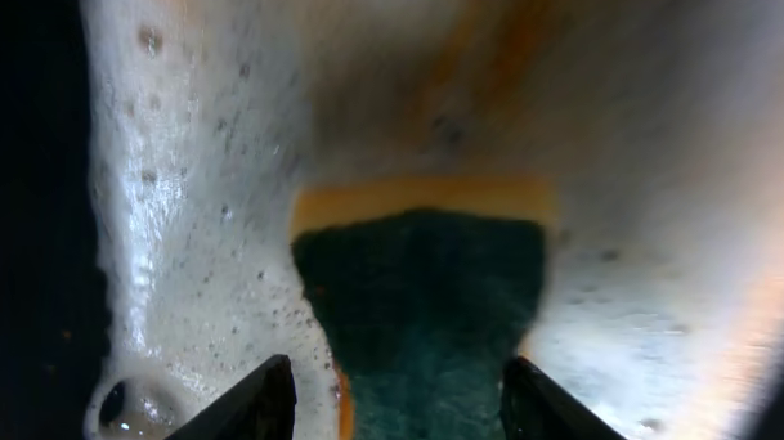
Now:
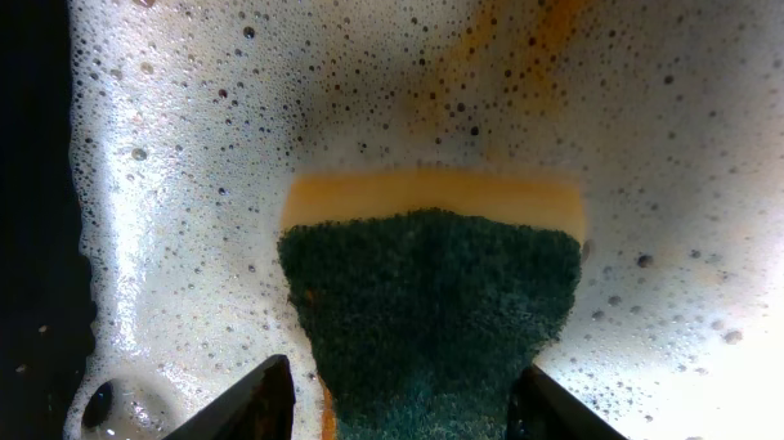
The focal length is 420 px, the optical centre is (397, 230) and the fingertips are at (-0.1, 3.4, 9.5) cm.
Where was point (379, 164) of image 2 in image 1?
[369, 176]
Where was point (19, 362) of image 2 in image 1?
[46, 362]
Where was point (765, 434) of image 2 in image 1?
[711, 416]
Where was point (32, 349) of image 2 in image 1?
[55, 351]
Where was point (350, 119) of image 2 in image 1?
[342, 139]
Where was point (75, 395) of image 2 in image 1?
[92, 393]
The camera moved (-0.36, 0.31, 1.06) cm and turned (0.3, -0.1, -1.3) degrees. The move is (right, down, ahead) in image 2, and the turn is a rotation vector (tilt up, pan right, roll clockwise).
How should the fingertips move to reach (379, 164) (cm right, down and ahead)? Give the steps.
In image 1: (369, 176)
Lens distortion: small, but there's too little parallax to triangulate reliably
Depth ≈ 8.7 cm
Right of the camera = (x - centre x) · depth / focal length = (379 - 397) · 8.7 / 420 = -0.4 cm
Down from the camera = (y - centre y) · depth / focal length = (164 - 230) · 8.7 / 420 = -1.4 cm
From the fingertips = (right, down, depth) - fingertips = (-0.4, -1.4, 8.7) - (-0.1, 3.4, 9.5) = (-0.3, -4.8, -0.8) cm
Would the fingertips close on that exact spot? no
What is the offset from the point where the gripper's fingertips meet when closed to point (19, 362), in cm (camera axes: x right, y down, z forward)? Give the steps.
In image 1: (46, 362)
Lens distortion: small
With the camera's turn undone = (46, 362) rotated by (-0.3, 0.1, 1.3) degrees = (44, 356)
Shift in x = 44 - 19 = 25 px
Pixels from centre = 44 - 397 = -353 px
Depth = (focal length · move right - pixels from centre · move ahead) / shift = (420 · (-0.36) - (-353) · 1.06) / 25 = (-151.2 - (-374.18)) / 25 = 222.98 / 25 = 8.9 cm
Right of the camera = (x - centre x) · depth / focal length = (19 - 397) · 8.9 / 420 = -8.0 cm
Down from the camera = (y - centre y) · depth / focal length = (362 - 230) · 8.9 / 420 = 2.8 cm
From the fingertips = (right, down, depth) - fingertips = (-8.0, 2.8, 8.9) - (-0.1, 3.4, 9.5) = (-7.9, -0.6, -0.6) cm
Would the fingertips close on that exact spot? no
